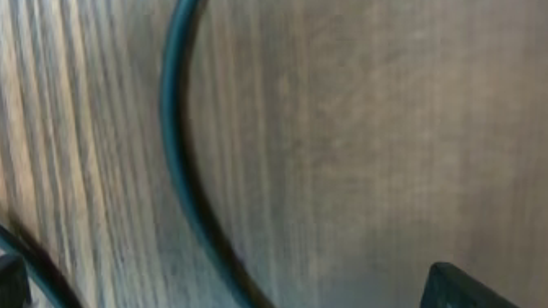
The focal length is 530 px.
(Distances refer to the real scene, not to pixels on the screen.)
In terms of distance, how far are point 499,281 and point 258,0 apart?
0.309 feet

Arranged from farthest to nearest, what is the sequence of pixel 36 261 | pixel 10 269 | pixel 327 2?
pixel 36 261 > pixel 327 2 > pixel 10 269

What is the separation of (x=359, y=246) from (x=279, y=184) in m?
0.026

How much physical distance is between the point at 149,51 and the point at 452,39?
6.8 cm

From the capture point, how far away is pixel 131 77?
12.0cm

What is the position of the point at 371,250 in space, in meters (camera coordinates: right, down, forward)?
(0.024, 0.024, 0.139)

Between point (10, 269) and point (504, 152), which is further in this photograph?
point (504, 152)

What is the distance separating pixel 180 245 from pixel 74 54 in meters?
0.055

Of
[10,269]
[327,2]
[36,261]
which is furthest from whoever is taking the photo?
[36,261]

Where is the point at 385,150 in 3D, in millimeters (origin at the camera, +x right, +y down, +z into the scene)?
(26, -1, 129)

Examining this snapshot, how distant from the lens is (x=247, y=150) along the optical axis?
127mm

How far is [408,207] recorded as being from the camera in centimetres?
13.4

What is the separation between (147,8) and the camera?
0.114 metres

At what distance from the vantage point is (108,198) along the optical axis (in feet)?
0.430

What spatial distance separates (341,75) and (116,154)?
0.057 meters

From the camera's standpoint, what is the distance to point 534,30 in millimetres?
119

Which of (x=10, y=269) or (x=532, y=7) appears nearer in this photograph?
(x=10, y=269)

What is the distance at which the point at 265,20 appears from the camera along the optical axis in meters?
0.116

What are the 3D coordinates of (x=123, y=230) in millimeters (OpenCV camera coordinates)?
(-39, 19, 135)

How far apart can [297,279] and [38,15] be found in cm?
9.1

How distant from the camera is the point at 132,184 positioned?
13.0 centimetres

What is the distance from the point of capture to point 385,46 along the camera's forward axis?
119 mm
